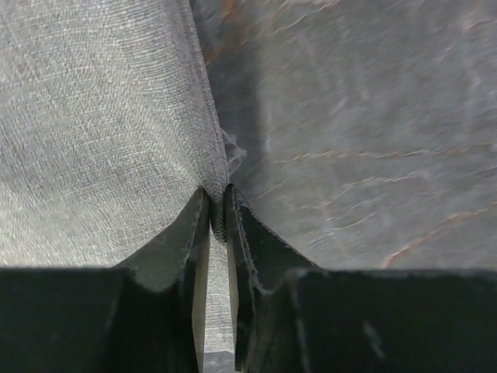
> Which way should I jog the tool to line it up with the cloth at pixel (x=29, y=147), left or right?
Left.
